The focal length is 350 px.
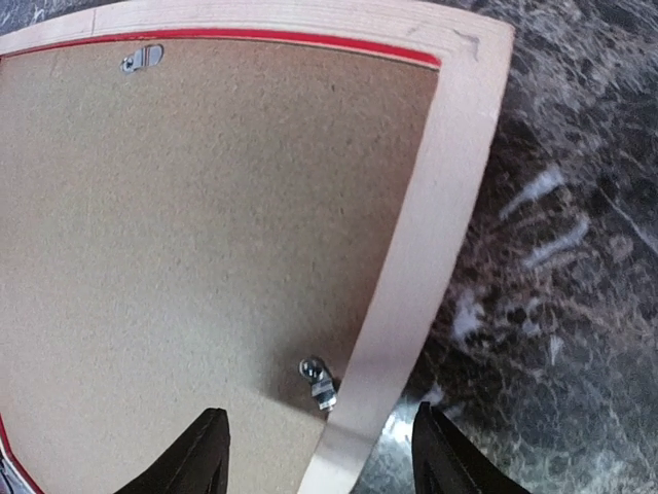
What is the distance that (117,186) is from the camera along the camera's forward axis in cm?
12.0

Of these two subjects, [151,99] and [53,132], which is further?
[53,132]

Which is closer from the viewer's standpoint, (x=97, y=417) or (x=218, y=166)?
(x=218, y=166)

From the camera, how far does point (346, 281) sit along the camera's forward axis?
97mm

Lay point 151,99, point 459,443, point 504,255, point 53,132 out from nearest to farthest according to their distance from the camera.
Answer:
point 459,443 < point 504,255 < point 151,99 < point 53,132

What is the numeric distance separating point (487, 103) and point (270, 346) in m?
0.091

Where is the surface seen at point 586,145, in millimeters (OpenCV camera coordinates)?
(77, -29, 78)

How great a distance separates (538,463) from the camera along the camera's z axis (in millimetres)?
91

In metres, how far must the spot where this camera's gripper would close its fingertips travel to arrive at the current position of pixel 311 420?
0.014

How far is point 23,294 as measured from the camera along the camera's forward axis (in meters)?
0.158

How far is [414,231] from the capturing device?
0.261 feet

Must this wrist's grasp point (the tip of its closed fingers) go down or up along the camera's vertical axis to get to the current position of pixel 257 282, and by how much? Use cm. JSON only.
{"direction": "up", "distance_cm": 4.1}

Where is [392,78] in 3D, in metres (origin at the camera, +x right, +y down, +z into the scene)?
(0.019, -0.045, 0.085)

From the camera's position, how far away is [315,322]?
10.1 centimetres

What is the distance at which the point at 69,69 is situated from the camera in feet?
0.418

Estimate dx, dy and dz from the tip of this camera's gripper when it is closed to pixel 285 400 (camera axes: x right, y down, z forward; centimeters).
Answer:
(-1.2, -0.2, 1.4)

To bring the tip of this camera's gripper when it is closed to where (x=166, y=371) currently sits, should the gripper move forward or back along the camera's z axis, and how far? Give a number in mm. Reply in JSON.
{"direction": "forward", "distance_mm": 29}

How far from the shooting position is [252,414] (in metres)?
0.112

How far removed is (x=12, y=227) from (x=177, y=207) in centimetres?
14.3

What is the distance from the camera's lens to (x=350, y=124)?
9.1cm

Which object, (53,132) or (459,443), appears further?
(53,132)

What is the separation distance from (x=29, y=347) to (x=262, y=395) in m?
0.175

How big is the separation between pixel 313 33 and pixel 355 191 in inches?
1.79

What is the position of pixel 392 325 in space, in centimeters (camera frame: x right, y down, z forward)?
(1.8, 1.9, 8.4)

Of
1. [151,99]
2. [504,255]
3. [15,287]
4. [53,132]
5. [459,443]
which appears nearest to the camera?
[459,443]

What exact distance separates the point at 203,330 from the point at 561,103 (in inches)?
5.30

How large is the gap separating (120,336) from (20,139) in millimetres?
137
